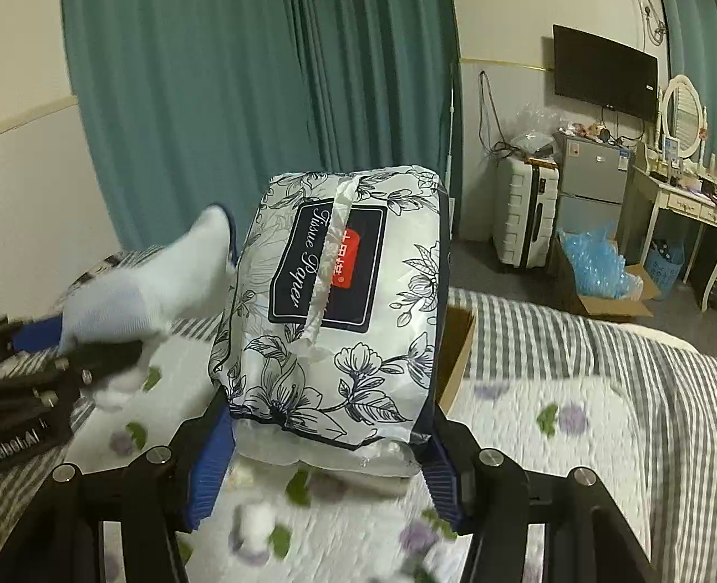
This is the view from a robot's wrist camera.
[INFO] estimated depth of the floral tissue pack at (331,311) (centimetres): 10
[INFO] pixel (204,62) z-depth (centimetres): 100
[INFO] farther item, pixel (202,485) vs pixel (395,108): pixel (395,108)
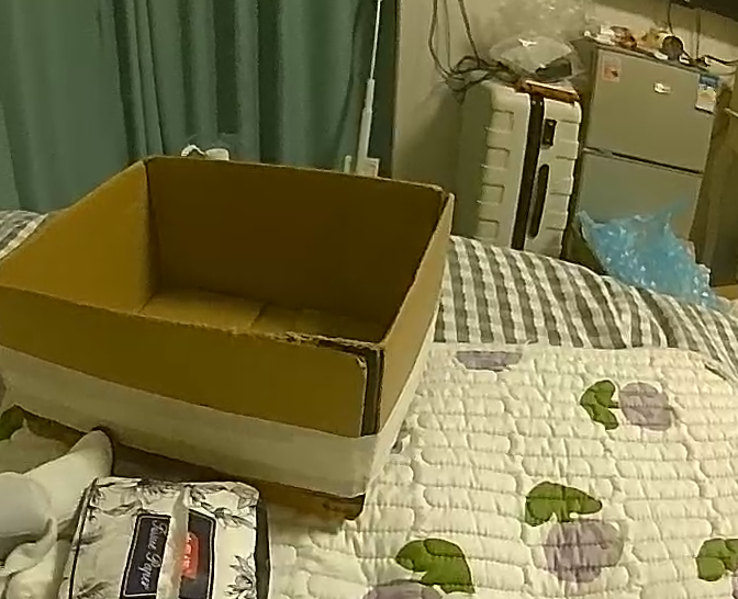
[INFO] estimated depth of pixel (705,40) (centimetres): 196
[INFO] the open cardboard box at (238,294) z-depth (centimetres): 49
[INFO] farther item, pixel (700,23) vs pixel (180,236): pixel (700,23)
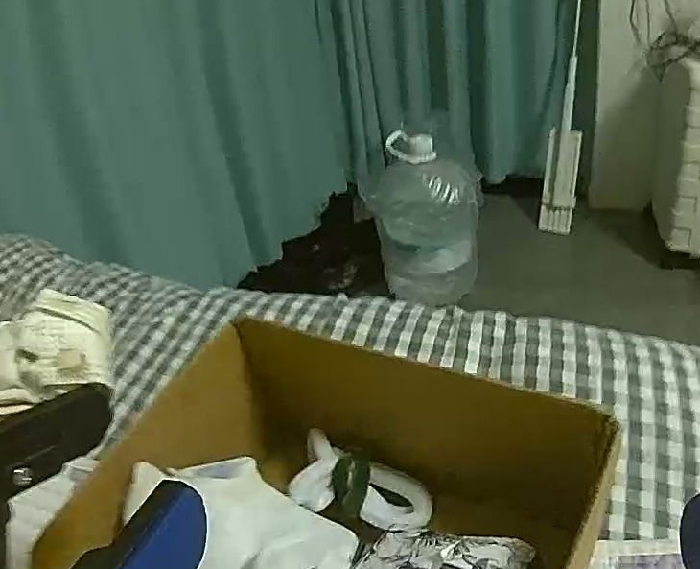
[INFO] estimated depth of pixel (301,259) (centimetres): 184
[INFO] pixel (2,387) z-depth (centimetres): 16
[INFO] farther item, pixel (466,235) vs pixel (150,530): pixel (466,235)
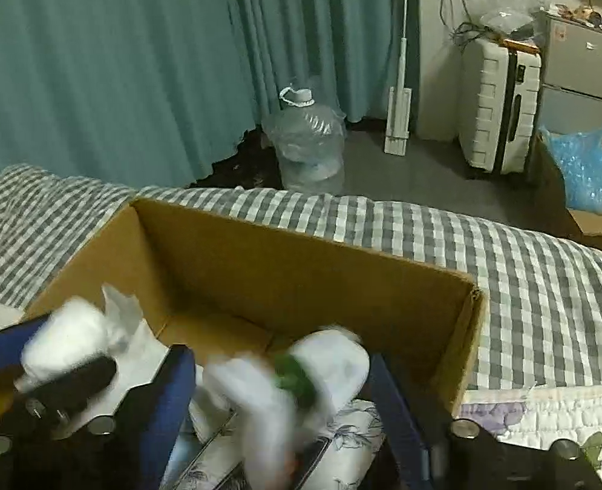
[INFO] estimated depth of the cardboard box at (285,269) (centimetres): 20
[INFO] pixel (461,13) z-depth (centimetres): 141
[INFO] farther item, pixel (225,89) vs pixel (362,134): pixel (362,134)
